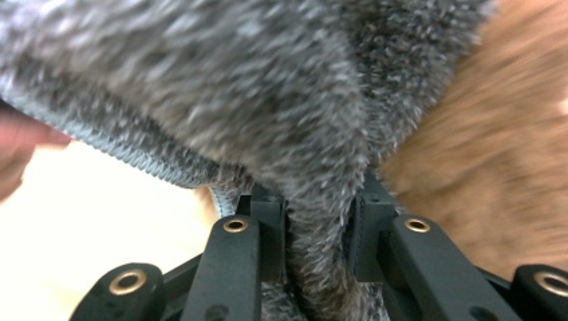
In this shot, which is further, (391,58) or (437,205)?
(437,205)

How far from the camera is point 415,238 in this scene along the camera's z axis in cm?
6.5

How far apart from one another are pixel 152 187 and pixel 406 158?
0.21 m

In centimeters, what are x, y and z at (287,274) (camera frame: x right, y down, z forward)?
(0.1, 3.4, 8.7)

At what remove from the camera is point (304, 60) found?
65 mm

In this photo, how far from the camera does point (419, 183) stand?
11.4cm

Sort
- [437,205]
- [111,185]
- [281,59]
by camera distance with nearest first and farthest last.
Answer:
[281,59]
[437,205]
[111,185]

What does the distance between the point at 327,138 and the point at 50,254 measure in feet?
0.83

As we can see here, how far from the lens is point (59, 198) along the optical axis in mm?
250

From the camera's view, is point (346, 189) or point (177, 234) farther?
point (177, 234)

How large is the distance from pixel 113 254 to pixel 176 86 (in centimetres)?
20.9

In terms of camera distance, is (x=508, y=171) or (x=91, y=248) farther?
(x=91, y=248)

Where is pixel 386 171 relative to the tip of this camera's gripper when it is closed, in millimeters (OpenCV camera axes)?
(33, -2, 5)

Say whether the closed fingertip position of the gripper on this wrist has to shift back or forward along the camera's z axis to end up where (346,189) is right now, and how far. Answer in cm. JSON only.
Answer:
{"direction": "back", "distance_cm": 3.6}

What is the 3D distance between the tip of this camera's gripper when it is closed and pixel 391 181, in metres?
0.04

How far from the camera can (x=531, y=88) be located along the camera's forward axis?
9.0 centimetres

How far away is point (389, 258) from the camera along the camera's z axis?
0.234ft

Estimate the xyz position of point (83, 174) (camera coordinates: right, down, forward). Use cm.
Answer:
(-18.2, 1.3, 26.4)

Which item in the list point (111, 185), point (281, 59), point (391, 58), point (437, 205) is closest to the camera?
point (281, 59)

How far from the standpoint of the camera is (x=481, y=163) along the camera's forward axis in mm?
98

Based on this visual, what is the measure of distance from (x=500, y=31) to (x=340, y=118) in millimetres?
66

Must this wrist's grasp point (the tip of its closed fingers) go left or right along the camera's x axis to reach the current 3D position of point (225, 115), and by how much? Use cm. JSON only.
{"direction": "left", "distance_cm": 2.2}

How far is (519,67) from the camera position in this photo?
0.09 meters

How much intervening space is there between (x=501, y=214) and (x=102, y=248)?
0.824 feet

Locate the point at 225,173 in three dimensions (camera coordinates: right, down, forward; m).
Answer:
(-0.018, 0.004, 0.092)

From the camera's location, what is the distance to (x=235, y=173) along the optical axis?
0.300 feet

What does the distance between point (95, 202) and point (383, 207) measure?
25.4cm
